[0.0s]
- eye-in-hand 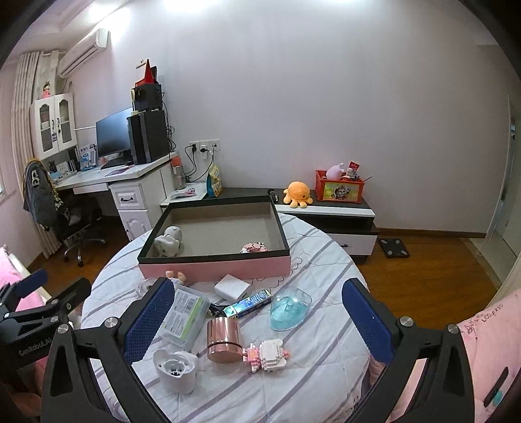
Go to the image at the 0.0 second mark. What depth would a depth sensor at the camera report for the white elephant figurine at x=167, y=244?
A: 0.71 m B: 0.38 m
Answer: B
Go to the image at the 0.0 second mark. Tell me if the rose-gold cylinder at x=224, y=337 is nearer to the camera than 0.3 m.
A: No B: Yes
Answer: B
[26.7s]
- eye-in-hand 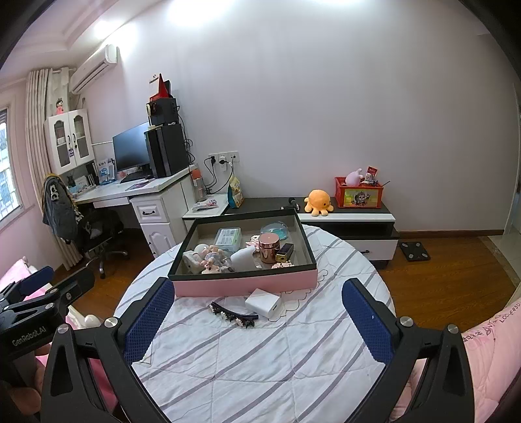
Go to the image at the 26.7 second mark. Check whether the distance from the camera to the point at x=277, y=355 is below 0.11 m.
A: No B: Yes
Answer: A
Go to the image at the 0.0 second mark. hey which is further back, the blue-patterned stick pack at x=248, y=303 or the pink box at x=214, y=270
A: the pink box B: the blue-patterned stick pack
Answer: A
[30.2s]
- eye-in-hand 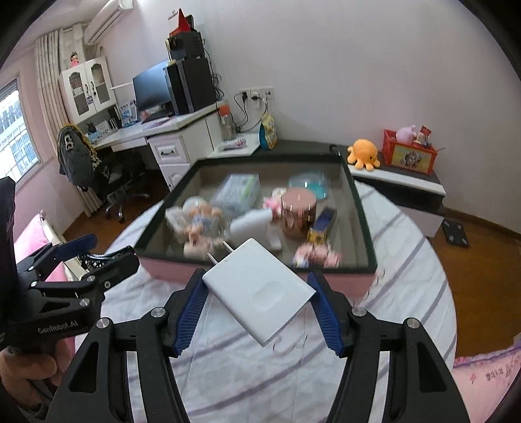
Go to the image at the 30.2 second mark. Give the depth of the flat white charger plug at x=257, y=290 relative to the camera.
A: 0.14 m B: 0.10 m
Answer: B
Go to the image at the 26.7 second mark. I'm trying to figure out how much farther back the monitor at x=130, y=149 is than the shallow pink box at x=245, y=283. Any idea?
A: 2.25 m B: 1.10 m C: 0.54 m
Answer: B
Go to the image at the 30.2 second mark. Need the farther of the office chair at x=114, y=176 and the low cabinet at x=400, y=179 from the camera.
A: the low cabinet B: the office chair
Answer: B
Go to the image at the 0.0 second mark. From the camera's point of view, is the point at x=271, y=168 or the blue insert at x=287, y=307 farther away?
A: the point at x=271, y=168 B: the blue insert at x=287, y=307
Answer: A
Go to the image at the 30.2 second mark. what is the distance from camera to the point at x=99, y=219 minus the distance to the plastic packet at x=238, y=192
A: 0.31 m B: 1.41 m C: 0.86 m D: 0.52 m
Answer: B
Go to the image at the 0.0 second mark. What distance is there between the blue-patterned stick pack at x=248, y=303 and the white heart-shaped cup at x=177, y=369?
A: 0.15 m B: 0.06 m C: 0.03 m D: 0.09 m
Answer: A
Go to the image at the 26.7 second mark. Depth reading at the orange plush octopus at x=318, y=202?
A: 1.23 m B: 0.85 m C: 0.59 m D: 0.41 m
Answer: A
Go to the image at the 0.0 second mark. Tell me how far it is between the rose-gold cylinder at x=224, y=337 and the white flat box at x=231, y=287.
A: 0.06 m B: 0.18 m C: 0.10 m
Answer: C
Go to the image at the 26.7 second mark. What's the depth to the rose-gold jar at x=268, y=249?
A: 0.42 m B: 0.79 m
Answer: A
